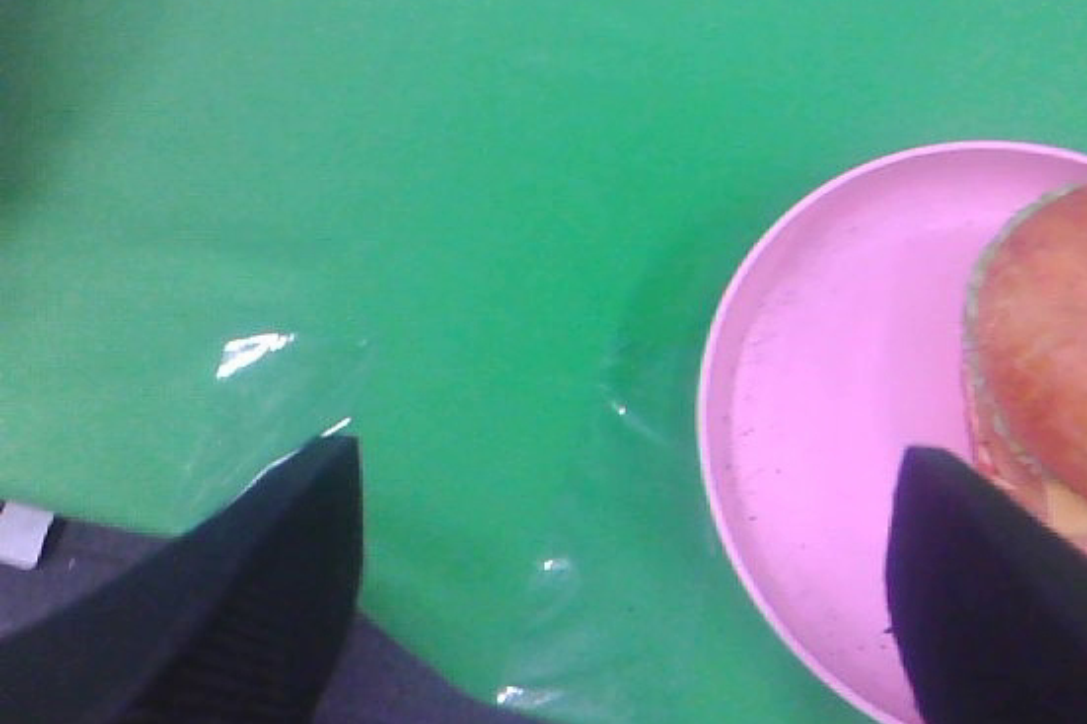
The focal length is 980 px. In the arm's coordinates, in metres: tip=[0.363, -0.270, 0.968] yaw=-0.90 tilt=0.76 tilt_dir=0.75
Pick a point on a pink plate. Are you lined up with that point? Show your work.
Pink plate: at (829, 409)
Where the gripper would land if lowered vertically: (665, 609)
Error right in the image: about 0.058 m
Error up in the image: about 0.063 m
Image right, in the arm's axes = (cos(yaw), sin(yaw)) = (cos(-0.90), sin(-0.90)) = (0.622, -0.783)
Image up, in the arm's axes = (-sin(yaw), cos(yaw)) = (0.783, 0.622)
Move = error right * image right + error up * image up = 0.058 * (0.622, -0.783) + 0.063 * (0.783, 0.622) = (0.085, -0.006) m
New position = tip + move = (0.363, -0.270) + (0.085, -0.006) = (0.448, -0.276) m
Distance to move = sqrt(0.085^2 + (-0.006)^2) = 0.085 m
Lined up (within 0.02 m)? 0.085 >= 0.02, so no
